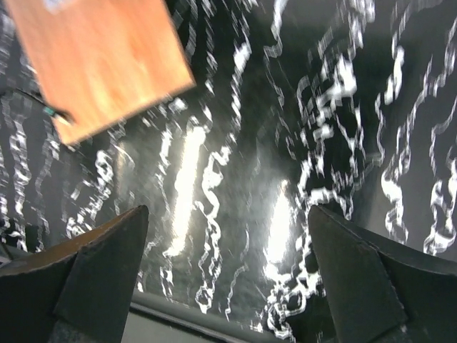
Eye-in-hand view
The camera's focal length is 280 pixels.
The side-to-side move that centers the gripper on the copper-brown board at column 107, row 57 is 0.16 metres left.
The along-axis distance from the fingertips to the copper-brown board works out to 0.28 metres.
